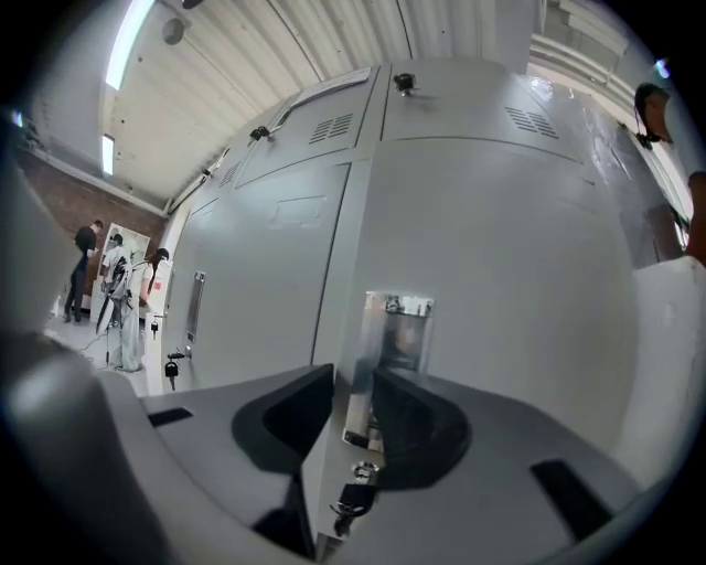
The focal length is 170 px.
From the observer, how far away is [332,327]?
0.129 metres

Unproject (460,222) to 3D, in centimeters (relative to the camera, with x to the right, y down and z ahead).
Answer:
(8.1, -4.6, 10.9)

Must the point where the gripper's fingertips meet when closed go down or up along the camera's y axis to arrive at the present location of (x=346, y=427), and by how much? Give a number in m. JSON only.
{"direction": "down", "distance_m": 0.049}

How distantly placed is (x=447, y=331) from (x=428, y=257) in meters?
0.052

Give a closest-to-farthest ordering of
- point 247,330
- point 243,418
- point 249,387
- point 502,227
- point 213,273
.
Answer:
point 243,418 < point 249,387 < point 502,227 < point 247,330 < point 213,273

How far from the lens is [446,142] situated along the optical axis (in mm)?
129

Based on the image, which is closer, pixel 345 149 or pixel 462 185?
pixel 462 185

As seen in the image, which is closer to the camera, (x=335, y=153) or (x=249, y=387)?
(x=249, y=387)

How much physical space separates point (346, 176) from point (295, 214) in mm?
70

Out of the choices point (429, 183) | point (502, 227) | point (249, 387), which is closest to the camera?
point (249, 387)

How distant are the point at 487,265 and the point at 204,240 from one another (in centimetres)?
42.7

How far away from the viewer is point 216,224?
0.248 meters

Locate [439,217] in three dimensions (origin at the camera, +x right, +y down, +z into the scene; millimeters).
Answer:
(66, -51, 115)

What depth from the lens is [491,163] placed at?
0.354 ft

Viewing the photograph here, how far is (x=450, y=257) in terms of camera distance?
107mm

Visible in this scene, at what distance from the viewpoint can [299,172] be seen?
0.190 m

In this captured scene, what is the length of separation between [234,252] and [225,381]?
0.547ft

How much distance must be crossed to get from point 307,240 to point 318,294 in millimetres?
56

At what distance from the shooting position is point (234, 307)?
0.172m

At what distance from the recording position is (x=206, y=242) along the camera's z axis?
25.0cm

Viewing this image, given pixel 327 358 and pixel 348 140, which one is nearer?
pixel 327 358

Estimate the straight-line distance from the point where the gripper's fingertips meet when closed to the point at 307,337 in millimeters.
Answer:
44

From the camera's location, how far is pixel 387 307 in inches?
4.23

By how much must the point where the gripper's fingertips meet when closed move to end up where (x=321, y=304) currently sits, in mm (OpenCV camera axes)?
(-20, -36, 31)

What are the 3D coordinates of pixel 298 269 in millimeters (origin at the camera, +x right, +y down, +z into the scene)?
(-52, -13, 152)

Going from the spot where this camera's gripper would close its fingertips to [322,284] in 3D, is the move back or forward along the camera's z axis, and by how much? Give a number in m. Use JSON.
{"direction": "forward", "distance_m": 0.034}

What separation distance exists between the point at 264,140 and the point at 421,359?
489mm
